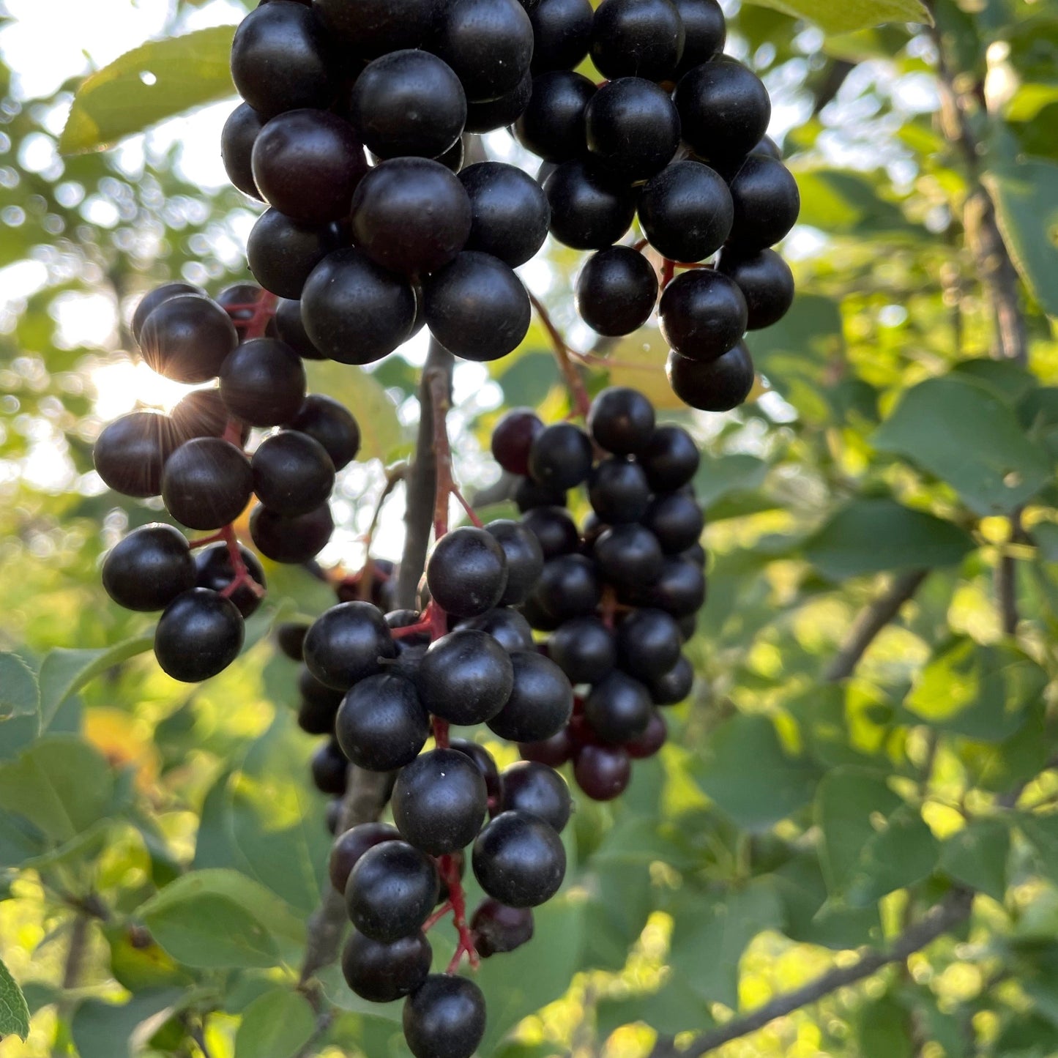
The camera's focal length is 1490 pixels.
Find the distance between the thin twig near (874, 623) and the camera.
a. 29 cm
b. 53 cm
a

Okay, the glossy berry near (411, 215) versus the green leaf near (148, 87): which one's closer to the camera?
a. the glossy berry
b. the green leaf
a

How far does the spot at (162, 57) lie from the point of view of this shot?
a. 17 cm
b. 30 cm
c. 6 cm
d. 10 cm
a

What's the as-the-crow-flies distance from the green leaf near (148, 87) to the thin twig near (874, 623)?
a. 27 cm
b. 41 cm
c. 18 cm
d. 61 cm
c

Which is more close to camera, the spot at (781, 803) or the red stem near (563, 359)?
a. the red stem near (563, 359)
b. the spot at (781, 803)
a

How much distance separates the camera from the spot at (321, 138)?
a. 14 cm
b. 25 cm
a

